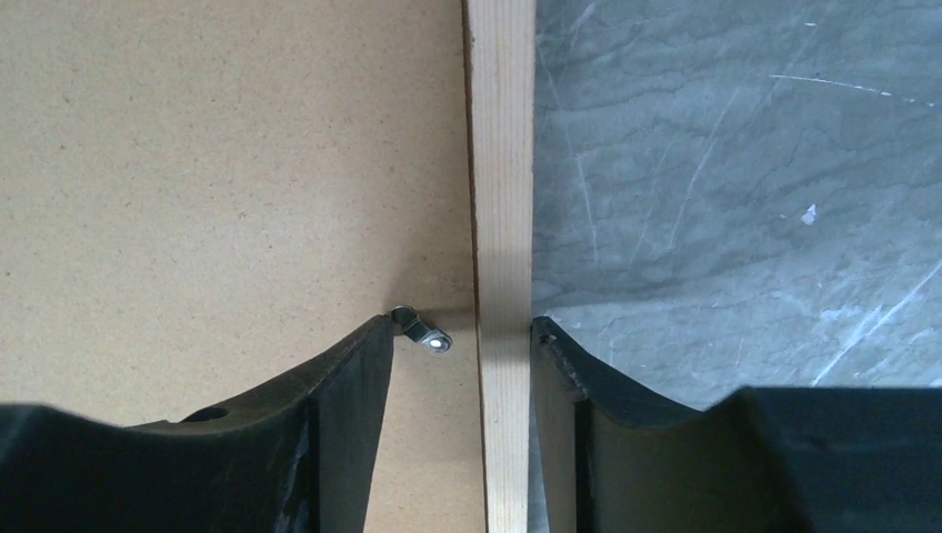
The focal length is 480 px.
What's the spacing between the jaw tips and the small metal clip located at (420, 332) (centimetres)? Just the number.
1.4
